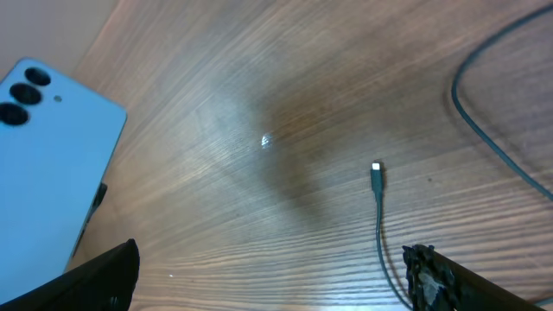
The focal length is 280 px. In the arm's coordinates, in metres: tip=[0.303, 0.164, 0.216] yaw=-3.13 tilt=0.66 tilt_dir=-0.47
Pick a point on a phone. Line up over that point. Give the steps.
Phone: pixel (62, 123)
Going straight down, the gripper lands at: (402, 165)
Gap right in the image ≈ -0.162 m
Gap up in the image ≈ 0.042 m
Image right, in the arm's axes = (cos(yaw), sin(yaw)) = (cos(-3.13), sin(-3.13)) = (-1.000, -0.012)
Image up, in the arm's axes = (-sin(yaw), cos(yaw)) = (0.012, -1.000)
Move = gap right * image right + gap up * image up = -0.162 * (-1.000, -0.012) + 0.042 * (0.012, -1.000) = (0.163, -0.040) m
Target = tip + move = (0.303, 0.164) + (0.163, -0.040) = (0.466, 0.124) m
Distance to move = sqrt(0.163^2 + (-0.040)^2) = 0.168 m
Already lined up (within 0.02 m)? 0.168 >= 0.02, so no
